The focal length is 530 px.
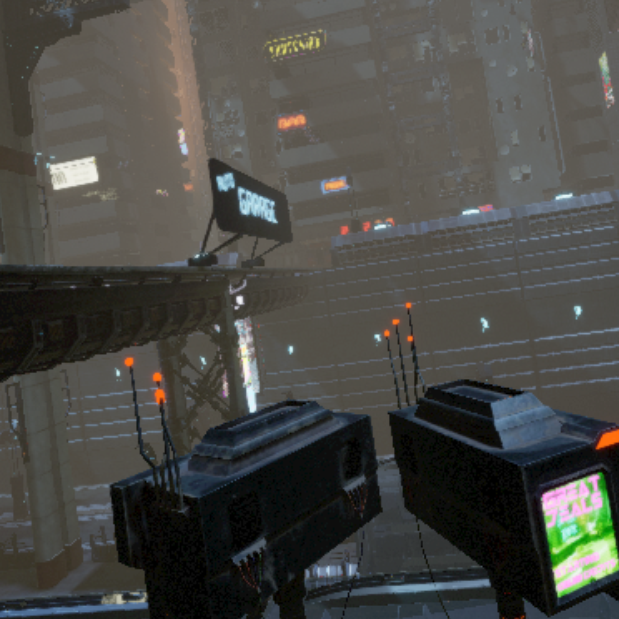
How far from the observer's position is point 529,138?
4178 centimetres

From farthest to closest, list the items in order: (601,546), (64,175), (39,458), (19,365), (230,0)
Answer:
(64,175), (230,0), (39,458), (19,365), (601,546)

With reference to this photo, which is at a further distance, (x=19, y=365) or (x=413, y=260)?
(x=413, y=260)

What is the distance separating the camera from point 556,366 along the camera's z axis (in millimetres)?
31177

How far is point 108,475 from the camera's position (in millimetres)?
38663

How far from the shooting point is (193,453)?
6007 mm

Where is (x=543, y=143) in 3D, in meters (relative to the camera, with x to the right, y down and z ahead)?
(19.51, -13.88, 41.59)

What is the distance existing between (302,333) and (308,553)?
28760mm

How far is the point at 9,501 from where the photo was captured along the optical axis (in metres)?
38.5

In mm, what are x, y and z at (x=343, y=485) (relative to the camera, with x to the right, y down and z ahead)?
(433, 2009, 6480)

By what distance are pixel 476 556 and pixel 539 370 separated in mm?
28851

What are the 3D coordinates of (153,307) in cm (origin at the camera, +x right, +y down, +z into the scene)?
(-451, -19, 1623)

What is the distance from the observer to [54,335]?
11.7 m

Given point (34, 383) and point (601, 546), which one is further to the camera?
point (34, 383)

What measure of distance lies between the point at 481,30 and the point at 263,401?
3487 cm

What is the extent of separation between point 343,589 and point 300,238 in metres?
38.0

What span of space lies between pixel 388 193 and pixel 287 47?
15.0 metres

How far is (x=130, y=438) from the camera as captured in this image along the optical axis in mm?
37874

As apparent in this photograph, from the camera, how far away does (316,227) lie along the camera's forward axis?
46.4 meters

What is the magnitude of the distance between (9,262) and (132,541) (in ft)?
73.2

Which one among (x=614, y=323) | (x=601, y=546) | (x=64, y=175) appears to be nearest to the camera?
(x=601, y=546)

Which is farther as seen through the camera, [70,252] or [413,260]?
[70,252]

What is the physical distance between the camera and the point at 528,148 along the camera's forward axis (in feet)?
137
